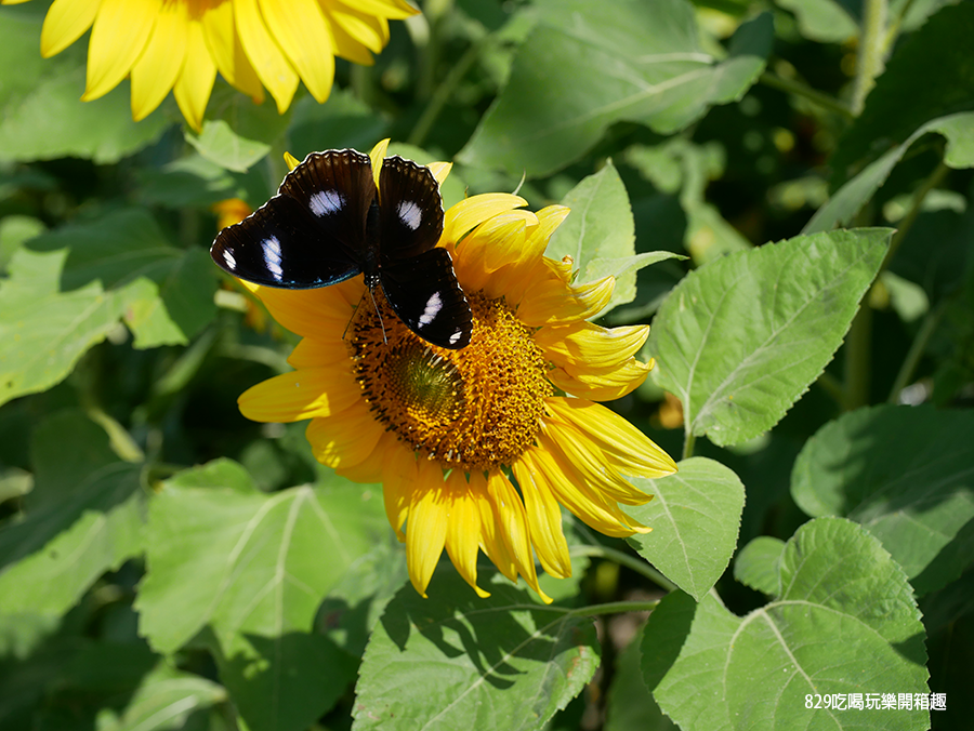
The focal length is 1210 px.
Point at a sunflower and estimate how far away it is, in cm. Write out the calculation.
Pixel: (473, 401)
Opposite edges: (249, 284), (648, 499)
Span in the image = sqrt((648 - 249)**2 + (499 - 284)**2) = 453 px
Physical span ~ 12.9 cm
Distance from the camera = focal length * physical span / span in the image = 1210 * 12.9 / 453 = 34.5 cm
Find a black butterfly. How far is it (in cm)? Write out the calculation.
Pixel: (355, 240)
Opposite edges: (258, 210), (455, 275)
Span in the image = sqrt((455 - 258)**2 + (275 - 210)**2) = 207 px
Physical span ~ 5.7 cm
Distance from the camera = focal length * physical span / span in the image = 1210 * 5.7 / 207 = 33.3 cm
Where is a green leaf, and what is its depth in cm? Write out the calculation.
Pixel: (761, 328)
Opposite edges: (681, 399), (878, 228)
Span in the image = sqrt((878 - 681)**2 + (399 - 228)**2) = 261 px
Physical span ~ 7.8 cm
Distance from the camera = focal length * physical span / span in the image = 1210 * 7.8 / 261 = 36.2 cm
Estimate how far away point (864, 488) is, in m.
0.402
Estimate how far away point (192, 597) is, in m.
0.446
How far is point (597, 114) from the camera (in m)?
0.466
